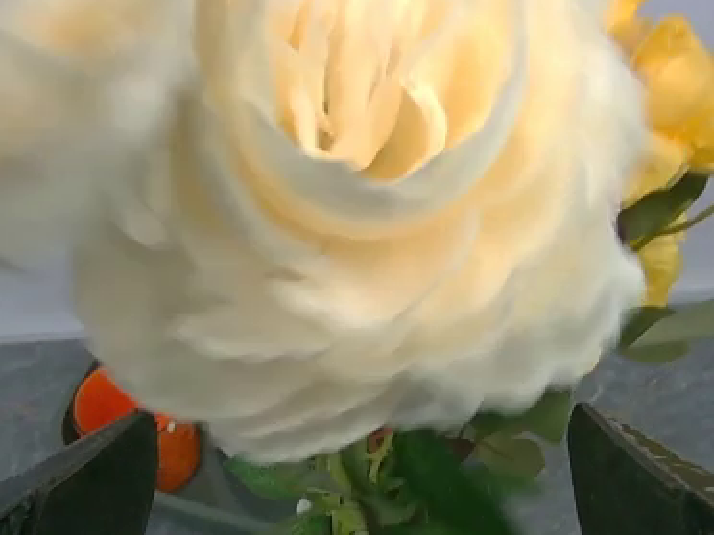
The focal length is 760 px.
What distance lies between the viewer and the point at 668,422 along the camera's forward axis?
0.66 meters

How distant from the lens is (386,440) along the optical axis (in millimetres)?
277

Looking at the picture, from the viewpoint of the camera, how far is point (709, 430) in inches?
25.92

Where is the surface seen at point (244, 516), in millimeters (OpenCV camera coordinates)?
(-90, 199, 588)

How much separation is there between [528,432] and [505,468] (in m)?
0.02

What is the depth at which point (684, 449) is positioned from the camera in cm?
64.2

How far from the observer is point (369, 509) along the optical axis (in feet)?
0.98

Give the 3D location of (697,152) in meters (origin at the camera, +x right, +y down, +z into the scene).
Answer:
(0.100, -0.033, 0.221)

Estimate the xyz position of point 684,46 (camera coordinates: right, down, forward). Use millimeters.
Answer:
(96, -64, 223)

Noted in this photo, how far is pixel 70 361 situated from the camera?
27.96 inches

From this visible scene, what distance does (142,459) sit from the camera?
0.456 feet

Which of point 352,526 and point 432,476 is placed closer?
point 432,476

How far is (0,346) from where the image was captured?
0.72m

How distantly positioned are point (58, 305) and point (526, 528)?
1.566ft

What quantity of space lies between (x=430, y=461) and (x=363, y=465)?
2.8cm

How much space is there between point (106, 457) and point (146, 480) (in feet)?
0.07

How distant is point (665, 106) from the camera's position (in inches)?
8.58

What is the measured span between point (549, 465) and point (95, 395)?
376 millimetres

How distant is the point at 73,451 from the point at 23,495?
0.02m
